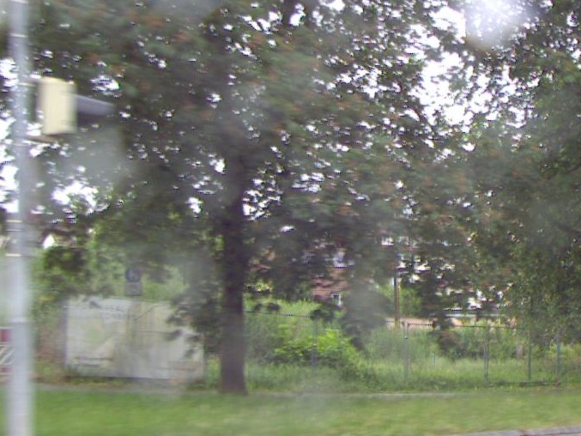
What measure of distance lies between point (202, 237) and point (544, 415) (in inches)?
213

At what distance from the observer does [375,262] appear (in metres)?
11.9

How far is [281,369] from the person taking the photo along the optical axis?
72.6ft

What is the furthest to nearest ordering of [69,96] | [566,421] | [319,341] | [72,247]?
1. [319,341]
2. [72,247]
3. [566,421]
4. [69,96]

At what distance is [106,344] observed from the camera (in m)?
19.3

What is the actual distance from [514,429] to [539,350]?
38.4m

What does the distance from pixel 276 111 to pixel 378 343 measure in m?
29.3

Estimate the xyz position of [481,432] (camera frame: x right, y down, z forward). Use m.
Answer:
(1.81, 1.95, 7.79)

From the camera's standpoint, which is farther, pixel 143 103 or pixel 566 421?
pixel 143 103

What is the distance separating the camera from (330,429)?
7.60m

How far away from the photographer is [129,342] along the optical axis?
773 inches

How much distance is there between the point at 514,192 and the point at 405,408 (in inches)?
304

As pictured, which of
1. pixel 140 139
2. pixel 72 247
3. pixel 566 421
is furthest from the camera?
pixel 72 247

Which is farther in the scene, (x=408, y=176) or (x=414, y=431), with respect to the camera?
(x=408, y=176)

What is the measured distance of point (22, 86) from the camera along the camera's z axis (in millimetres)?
6562

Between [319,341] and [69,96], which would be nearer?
[69,96]

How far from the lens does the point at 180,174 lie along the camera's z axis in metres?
10.8

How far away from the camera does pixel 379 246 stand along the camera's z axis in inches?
436

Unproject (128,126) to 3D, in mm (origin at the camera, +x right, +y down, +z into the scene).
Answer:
(-1816, -969, 9815)

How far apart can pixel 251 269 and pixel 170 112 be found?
8.23 feet

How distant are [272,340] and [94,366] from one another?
23.7 feet

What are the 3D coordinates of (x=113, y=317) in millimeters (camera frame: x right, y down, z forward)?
(-4032, 2203, 19505)

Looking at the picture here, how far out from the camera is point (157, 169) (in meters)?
10.4
